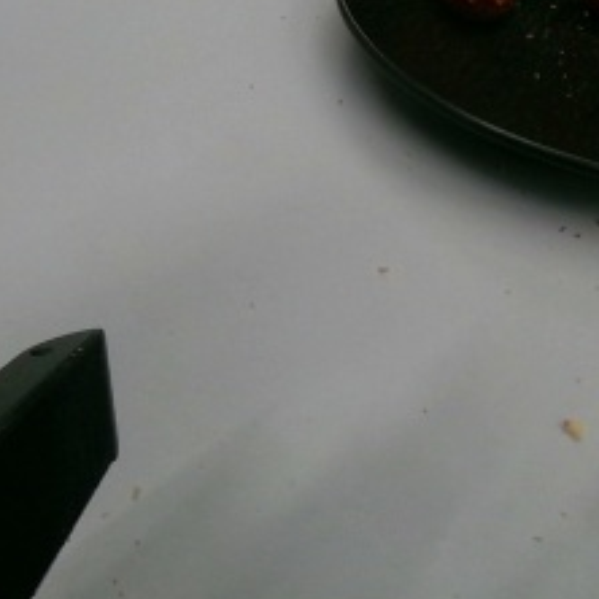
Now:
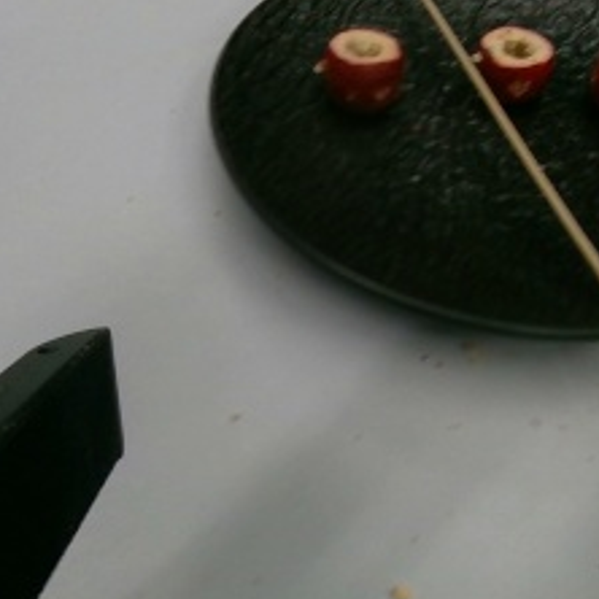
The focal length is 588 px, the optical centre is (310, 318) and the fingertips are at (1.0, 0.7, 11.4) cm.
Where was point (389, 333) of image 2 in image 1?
[525, 206]
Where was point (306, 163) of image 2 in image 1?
[431, 53]
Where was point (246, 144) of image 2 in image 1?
[376, 29]
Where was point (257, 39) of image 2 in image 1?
out of view
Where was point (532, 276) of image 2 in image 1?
out of view
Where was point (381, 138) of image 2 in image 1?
[498, 42]
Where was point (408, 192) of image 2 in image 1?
[532, 86]
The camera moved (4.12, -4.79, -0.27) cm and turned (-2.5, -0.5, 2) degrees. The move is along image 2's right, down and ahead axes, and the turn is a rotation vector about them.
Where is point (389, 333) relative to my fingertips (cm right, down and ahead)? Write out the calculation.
In image 1: (525, 206)
Lens distortion: small
With the camera's turn undone = (525, 206) rotated by (2.5, 0.5, -2) degrees = (528, 171)
Parallax in y = 171 - 333 = -162 px
Pixels from centre = 171 - 318 = -147 px
Depth = (focal length * move down - pixels from centre * move ahead) / parallax = (588 * (-4.79) - (-147) * (-0.27)) / (-162) = (-2816.52 - 39.69) / (-162) = -2856.21 / (-162) = 17.6 cm
Right of the camera = (x - centre x) * depth / focal length = (389 - 310) * 17.6 / 588 = 2.4 cm
Down from the camera = (y - centre y) * depth / focal length = (333 - 318) * 17.6 / 588 = 0.4 cm
From the fingertips = (right, down, depth) - fingertips = (2.4, 0.4, 17.6) - (1.0, 0.7, 11.4) = (1.4, -0.3, 6.2) cm
Between the fingers? no
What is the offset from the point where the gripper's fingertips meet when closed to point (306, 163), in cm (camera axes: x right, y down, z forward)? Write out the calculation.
In image 1: (431, 53)
Lens distortion: small
With the camera's turn undone = (431, 53) rotated by (2.5, 0.5, -2) degrees = (429, 17)
Parallax in y = 17 - 163 = -146 px
Pixels from centre = 17 - 318 = -301 px
Depth = (focal length * move down - pixels from centre * move ahead) / parallax = (588 * (-4.79) - (-301) * (-0.27)) / (-146) = (-2816.52 - 81.27) / (-146) = -2897.79 / (-146) = 19.8 cm
Right of the camera = (x - centre x) * depth / focal length = (306 - 310) * 19.8 / 588 = -0.1 cm
Down from the camera = (y - centre y) * depth / focal length = (163 - 318) * 19.8 / 588 = -5.2 cm
From the fingertips = (right, down, depth) - fingertips = (-0.1, -5.2, 19.8) - (1.0, 0.7, 11.4) = (-1.1, -5.9, 8.4) cm
Between the fingers? no
